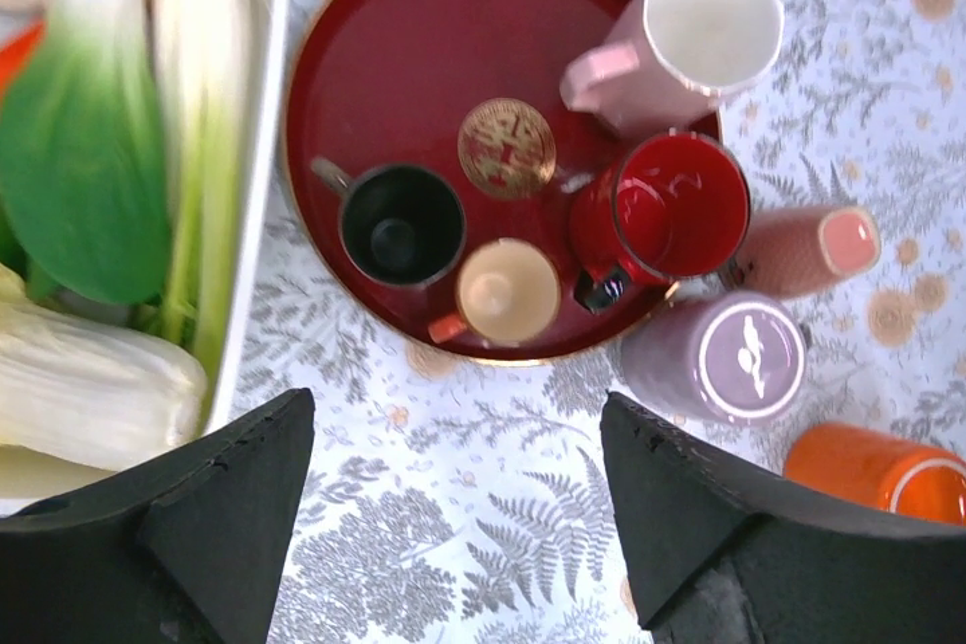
The approach-axis offset between the TCP and the orange mug at (895, 475) is 8.0 cm.
Measured left/right from the fingertips, the orange mug at (895, 475) sits 27.7 cm to the right.
From the fingertips, the distance to the red tray at (405, 61) comes to 32.4 cm.
The straight-line distance between the gripper tips and the lilac mug at (713, 361) is 24.3 cm.
